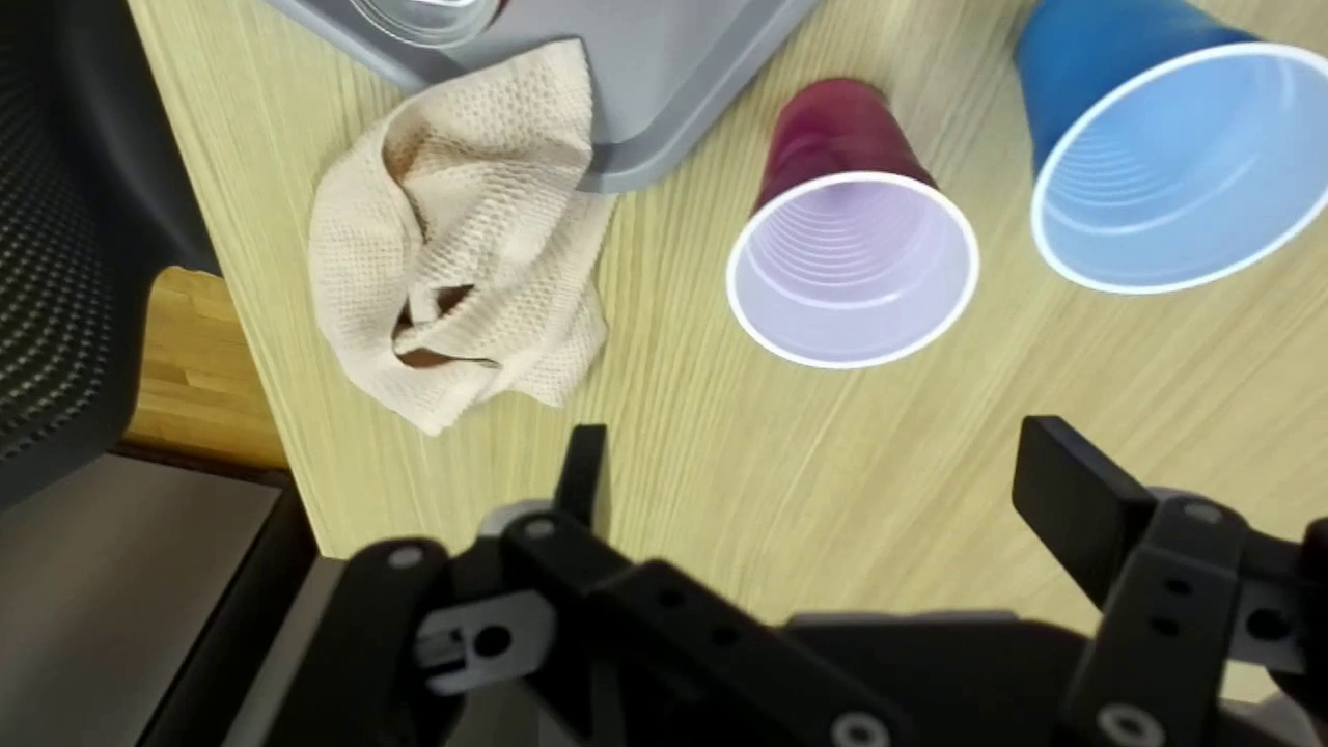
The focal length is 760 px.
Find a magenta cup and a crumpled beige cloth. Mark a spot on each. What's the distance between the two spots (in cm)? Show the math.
Magenta cup: pixel (851, 270), depth ≈ 34.6 cm
Crumpled beige cloth: pixel (489, 240), depth ≈ 35.7 cm
Gap across the image ≈ 16.9 cm
Depth gap = 35.7 - 34.6 = 1.1 cm
Straight-line distance = √(gap across the image² + depth gap²) = √(16.9² + 1.1²) = 16.9 cm
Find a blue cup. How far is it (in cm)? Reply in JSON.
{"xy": [1173, 177], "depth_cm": 29.8}
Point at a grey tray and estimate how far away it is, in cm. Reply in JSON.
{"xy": [665, 63], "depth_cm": 35.2}
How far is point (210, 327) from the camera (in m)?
1.53
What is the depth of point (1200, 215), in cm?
28.3
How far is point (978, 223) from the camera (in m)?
0.40
